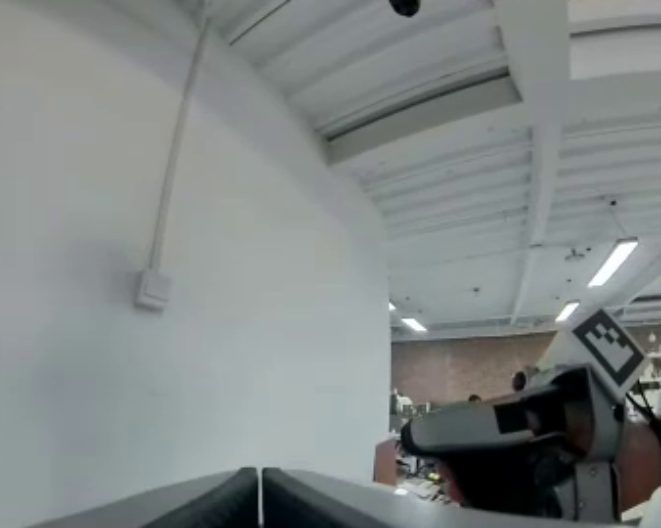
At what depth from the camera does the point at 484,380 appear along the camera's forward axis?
5464 millimetres

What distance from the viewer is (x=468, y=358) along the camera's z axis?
572.3 cm

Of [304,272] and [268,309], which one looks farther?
[304,272]

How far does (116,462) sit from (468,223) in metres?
3.119

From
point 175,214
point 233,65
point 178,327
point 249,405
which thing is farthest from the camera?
point 233,65

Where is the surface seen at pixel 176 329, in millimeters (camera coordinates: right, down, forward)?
(-395, 162, 679)

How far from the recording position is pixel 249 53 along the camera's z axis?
1.303 meters

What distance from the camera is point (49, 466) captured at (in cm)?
31.0

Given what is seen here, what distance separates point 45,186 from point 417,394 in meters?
6.443

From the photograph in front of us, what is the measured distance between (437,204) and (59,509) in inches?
114.38

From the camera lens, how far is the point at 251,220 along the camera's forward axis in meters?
1.060

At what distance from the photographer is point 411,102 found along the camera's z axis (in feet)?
5.477

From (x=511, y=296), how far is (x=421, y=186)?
3268 millimetres

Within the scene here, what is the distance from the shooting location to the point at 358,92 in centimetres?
162.0

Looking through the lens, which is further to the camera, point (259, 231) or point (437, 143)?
point (437, 143)

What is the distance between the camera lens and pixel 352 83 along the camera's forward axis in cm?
155.7

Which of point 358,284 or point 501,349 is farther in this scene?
point 501,349

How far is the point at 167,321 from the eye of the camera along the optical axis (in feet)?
2.162

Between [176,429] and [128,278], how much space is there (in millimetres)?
409

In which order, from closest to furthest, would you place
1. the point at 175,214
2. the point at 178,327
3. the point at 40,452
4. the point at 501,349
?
the point at 40,452
the point at 178,327
the point at 175,214
the point at 501,349

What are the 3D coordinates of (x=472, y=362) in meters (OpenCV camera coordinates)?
(2.912, 1.853, 5.672)

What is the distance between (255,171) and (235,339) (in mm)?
677

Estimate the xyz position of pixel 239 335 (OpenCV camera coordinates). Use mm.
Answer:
(-284, 223, 880)
